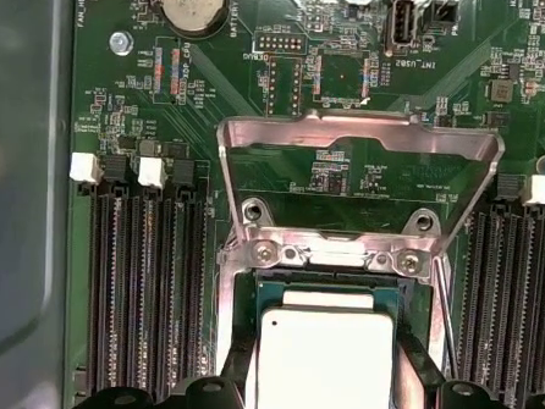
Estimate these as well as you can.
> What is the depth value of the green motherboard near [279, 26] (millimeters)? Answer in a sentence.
The camera is separated from the green motherboard near [279, 26] by 154 millimeters.
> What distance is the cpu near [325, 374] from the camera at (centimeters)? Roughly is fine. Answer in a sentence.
The cpu near [325, 374] has a depth from the camera of 16 centimeters.
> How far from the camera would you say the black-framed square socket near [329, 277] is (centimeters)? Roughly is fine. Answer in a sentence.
The distance between the lens and the black-framed square socket near [329, 277] is 16 centimeters.
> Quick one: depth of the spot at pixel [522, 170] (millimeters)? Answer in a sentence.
Measured from the camera, the spot at pixel [522, 170] is 153 millimeters away.
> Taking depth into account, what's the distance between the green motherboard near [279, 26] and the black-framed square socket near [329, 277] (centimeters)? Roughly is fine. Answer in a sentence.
The distance from the green motherboard near [279, 26] to the black-framed square socket near [329, 277] is 8 centimeters.
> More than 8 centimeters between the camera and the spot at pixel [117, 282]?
Yes
